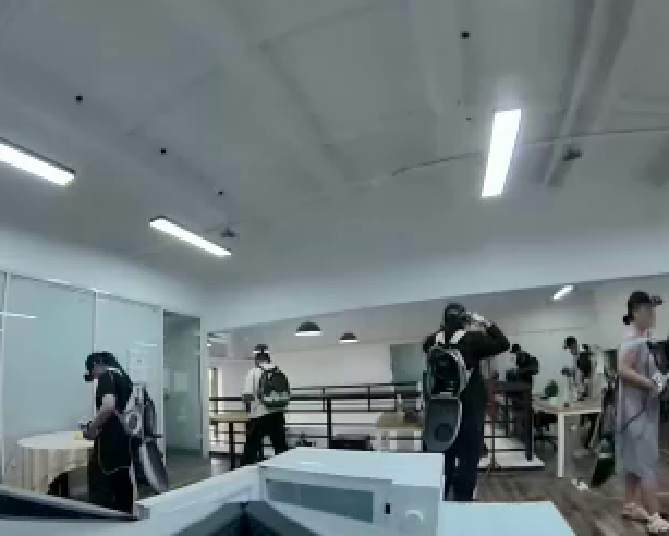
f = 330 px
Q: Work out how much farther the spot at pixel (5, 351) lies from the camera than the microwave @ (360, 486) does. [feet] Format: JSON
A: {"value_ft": 4.6}
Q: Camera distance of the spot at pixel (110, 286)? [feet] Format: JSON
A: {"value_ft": 10.9}
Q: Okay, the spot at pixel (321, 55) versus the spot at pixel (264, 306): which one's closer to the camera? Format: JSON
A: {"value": "spot at pixel (321, 55)"}
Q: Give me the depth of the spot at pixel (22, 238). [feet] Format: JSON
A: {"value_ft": 8.0}
